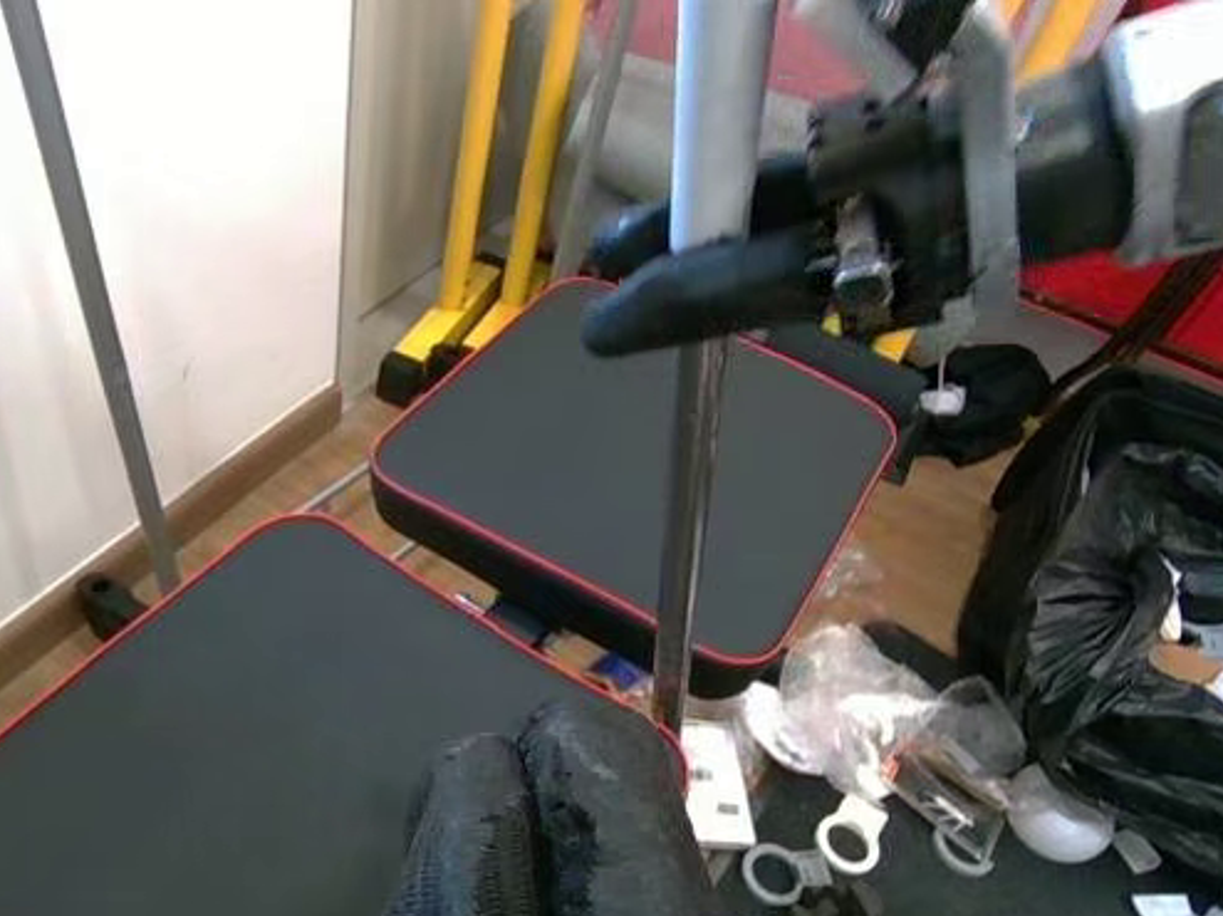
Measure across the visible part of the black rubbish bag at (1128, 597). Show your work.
Real span ≈ 41.1 cm
Edges: (1128, 446), (1128, 825)
Span in pixels = 825 - 446 = 379 px
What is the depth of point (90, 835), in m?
0.442
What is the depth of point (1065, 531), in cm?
100.4
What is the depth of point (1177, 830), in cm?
98.2
